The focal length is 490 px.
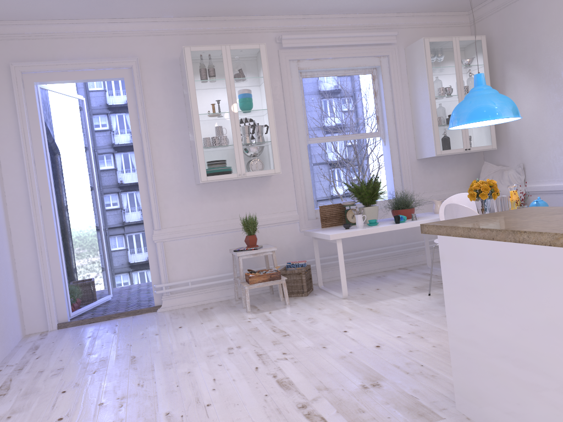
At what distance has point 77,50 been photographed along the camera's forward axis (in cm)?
474

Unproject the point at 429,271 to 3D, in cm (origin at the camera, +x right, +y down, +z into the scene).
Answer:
(160, 66, 527)

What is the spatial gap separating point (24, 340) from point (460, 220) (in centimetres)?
401

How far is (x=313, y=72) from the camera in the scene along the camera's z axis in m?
5.56

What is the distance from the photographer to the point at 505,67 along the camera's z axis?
18.1ft

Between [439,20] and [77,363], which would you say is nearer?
[77,363]

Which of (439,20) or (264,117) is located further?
(439,20)

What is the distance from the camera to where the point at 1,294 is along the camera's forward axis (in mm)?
4056

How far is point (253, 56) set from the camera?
15.8 feet

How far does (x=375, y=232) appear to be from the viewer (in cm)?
453

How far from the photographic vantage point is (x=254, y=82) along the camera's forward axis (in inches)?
190

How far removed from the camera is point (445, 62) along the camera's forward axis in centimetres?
543

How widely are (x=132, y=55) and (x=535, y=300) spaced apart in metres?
4.40

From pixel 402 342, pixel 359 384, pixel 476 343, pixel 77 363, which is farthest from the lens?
pixel 77 363

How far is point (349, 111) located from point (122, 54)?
101 inches

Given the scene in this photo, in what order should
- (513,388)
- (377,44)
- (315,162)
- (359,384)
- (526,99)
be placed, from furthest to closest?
(315,162), (377,44), (526,99), (359,384), (513,388)

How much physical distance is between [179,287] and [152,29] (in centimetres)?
263

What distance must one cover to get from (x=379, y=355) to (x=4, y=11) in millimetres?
4230

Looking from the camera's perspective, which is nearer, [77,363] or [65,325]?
[77,363]

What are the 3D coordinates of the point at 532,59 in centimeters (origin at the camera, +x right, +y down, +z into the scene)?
(265, -160, 514)

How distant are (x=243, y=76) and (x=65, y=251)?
2.56 meters

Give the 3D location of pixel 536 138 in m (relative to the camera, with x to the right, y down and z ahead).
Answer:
(2.74, -0.78, 5.23)

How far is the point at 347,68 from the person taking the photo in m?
5.64
